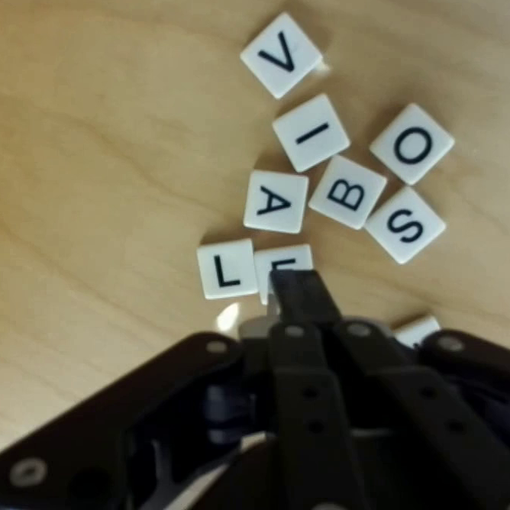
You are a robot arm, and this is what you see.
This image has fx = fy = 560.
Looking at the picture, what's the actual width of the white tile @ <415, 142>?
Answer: For the white tile @ <415, 142>, the width is 19 millimeters.
